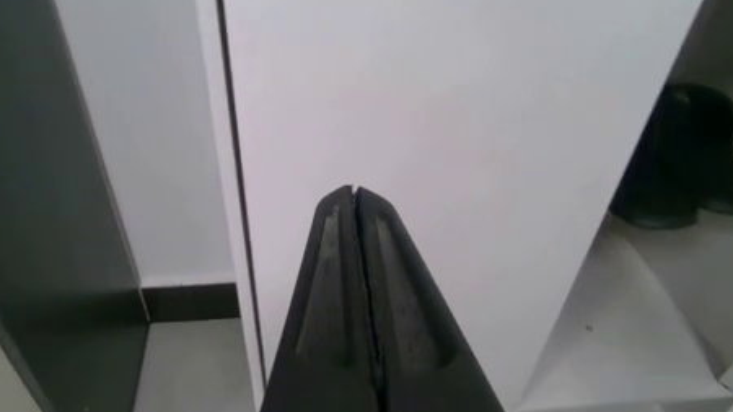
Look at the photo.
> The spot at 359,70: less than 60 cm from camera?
Yes.
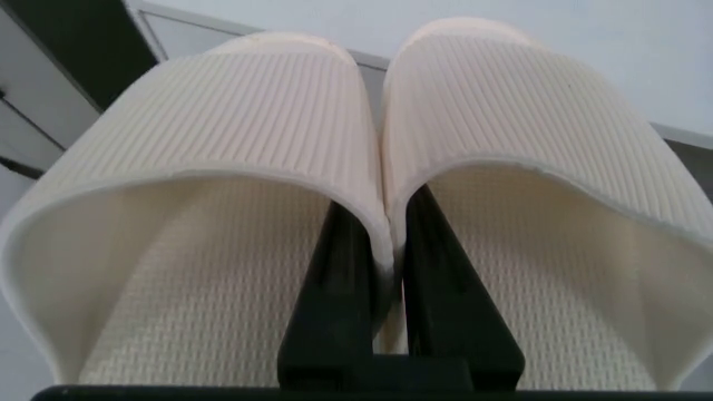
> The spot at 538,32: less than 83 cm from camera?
Yes.
